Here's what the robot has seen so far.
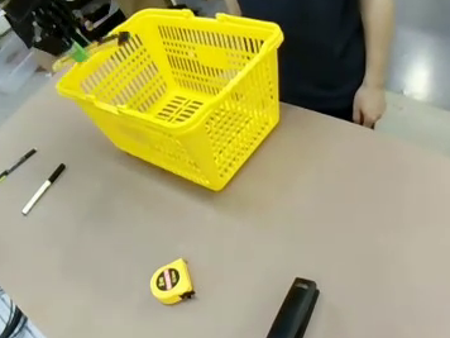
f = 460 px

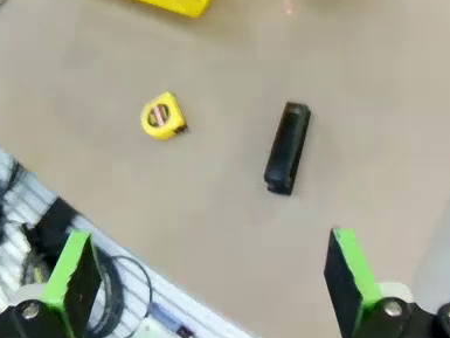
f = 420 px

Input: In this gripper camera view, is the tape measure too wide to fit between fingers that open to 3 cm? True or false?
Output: true
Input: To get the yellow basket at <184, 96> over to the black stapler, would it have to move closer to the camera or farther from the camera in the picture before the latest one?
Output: closer
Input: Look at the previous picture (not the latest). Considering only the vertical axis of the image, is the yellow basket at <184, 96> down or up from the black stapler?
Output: up
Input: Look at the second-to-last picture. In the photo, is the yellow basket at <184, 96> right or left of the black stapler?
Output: left
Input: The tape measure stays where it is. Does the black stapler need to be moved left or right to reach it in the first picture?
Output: left
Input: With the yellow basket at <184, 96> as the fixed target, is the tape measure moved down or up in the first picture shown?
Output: up
